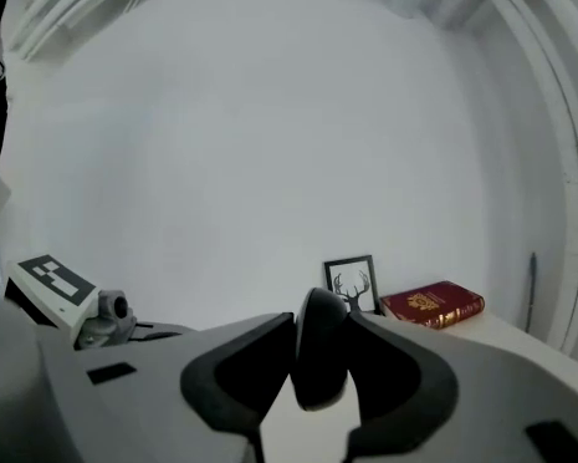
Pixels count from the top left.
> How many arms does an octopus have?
eight
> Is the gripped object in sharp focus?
no, it's blurry
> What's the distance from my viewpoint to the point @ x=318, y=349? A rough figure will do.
3 inches
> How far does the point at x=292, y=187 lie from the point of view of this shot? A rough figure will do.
22 inches
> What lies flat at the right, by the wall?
a dark red book
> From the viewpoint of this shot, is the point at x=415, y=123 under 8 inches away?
no
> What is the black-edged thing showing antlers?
It is a framed picture of a deer.
